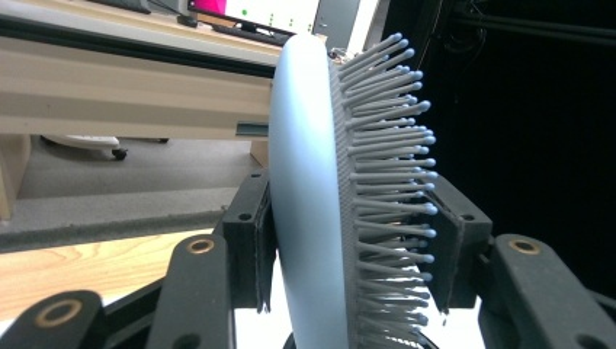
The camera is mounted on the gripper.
From where this photo was taken, how far away is the spot at (507,128)? Reply in plain English. -> The camera is separated from the spot at (507,128) by 1.13 meters.
From where this photo was taken, how far away is the spot at (465,85)? Reply in plain English. -> The spot at (465,85) appears at a camera distance of 1.28 meters.
Give the depth of the spot at (456,220) relative to the camera. Reply in plain English. -> The camera is separated from the spot at (456,220) by 0.07 meters.
What's the range from the camera to the spot at (448,44)? Reply in plain English. -> The estimated depth of the spot at (448,44) from the camera is 1.27 meters.
How much distance separates the camera from the spot at (503,73)? Reply in plain English. -> Relative to the camera, the spot at (503,73) sits at a depth of 1.13 meters.
